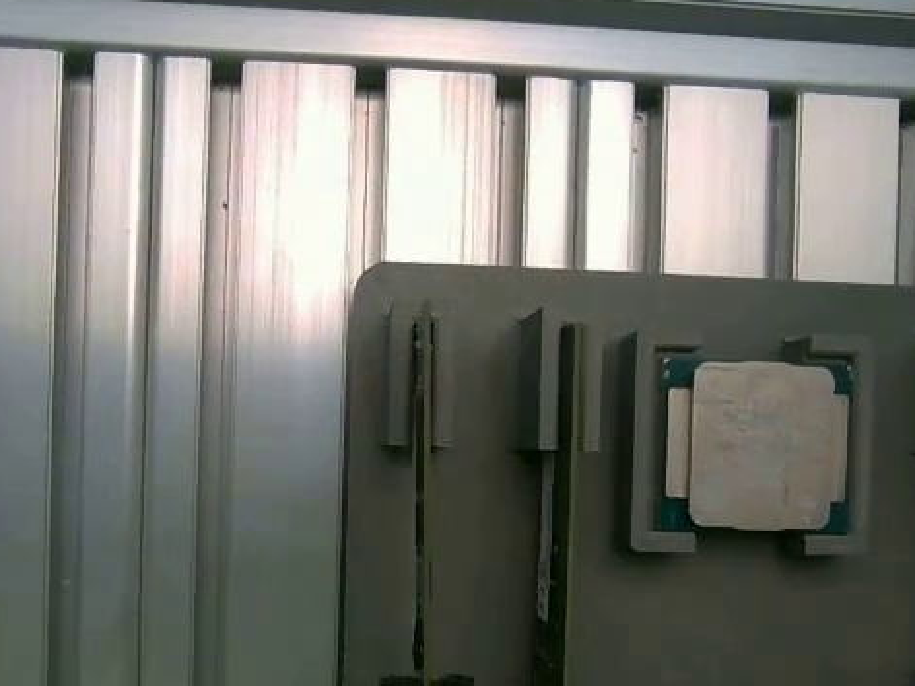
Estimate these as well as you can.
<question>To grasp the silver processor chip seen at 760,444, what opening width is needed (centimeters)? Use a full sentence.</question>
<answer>From the image, the width of the silver processor chip seen at 760,444 is estimated at 3.9cm.</answer>
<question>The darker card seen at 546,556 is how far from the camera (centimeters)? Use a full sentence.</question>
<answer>The darker card seen at 546,556 is at a depth of 20.1cm.</answer>
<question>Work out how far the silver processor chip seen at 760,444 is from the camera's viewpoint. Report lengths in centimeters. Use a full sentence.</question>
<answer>Relative to the camera, the silver processor chip seen at 760,444 sits at a depth of 19.9cm.</answer>
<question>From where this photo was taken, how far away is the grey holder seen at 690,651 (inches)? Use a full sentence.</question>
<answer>The grey holder seen at 690,651 sits 8.3in from the camera.</answer>
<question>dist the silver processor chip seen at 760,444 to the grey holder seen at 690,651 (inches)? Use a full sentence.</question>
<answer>The vector from the silver processor chip seen at 760,444 to the grey holder seen at 690,651 has a length of 2.4in.</answer>
